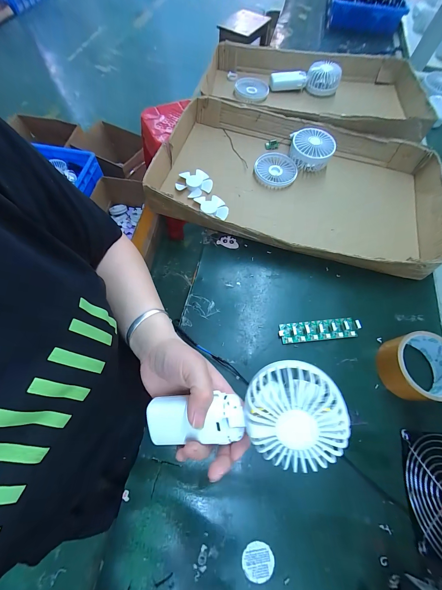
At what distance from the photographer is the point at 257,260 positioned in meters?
0.42

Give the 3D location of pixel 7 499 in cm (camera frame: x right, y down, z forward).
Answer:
(-15.9, 15.2, 17.4)

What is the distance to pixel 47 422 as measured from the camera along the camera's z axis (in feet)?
0.64

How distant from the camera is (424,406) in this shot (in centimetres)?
32.8

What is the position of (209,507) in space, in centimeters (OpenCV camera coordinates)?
(-1.3, 24.6, 27.1)

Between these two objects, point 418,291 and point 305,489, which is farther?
point 418,291

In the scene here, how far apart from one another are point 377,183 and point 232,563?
691 mm

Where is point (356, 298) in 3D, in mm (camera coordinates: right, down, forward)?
(224, 6, 387)

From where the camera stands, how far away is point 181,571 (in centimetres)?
25.1

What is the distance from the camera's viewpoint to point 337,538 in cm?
26.4

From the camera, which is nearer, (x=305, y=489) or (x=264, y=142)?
(x=305, y=489)

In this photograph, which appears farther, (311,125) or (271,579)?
(311,125)

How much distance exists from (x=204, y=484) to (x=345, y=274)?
0.38 meters

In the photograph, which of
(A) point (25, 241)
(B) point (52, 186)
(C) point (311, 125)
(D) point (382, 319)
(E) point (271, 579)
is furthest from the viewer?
(C) point (311, 125)

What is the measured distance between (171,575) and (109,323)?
0.28 metres

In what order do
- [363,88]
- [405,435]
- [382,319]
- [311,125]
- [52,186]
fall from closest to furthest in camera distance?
[52,186] → [405,435] → [382,319] → [311,125] → [363,88]

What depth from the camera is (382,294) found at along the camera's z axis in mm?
393

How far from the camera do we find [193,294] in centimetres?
38.5

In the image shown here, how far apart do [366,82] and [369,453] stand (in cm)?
89.8

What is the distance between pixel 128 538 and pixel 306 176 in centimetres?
65.6

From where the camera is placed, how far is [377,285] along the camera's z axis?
1.315ft

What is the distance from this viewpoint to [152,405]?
23.6 centimetres

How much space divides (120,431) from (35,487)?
0.456 ft
